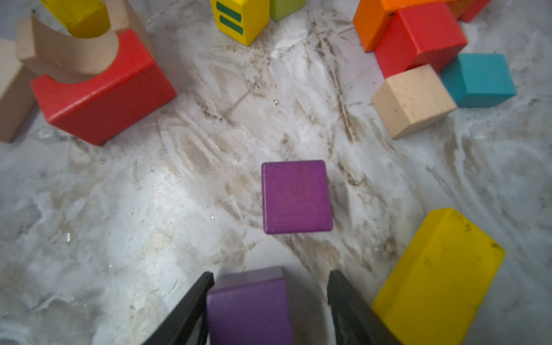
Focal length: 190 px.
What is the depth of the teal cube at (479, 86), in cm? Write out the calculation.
Physical size ≈ 3.4 cm
Edges: (468, 53), (486, 107)
Size in pixels = sqrt((486 - 468)^2 + (107 - 53)^2) = 57 px
Distance = focal length * physical size / size in pixels = 190 * 3.4 / 57 = 11.3 cm
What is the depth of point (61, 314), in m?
0.096
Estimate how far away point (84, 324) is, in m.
0.095
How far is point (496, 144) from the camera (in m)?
0.120
